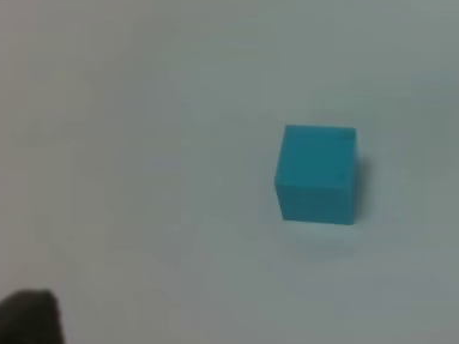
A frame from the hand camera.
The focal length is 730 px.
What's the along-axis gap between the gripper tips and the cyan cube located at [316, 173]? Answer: I'd say 0.247 metres.
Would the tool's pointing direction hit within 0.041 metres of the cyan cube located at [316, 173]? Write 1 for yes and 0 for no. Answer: 0
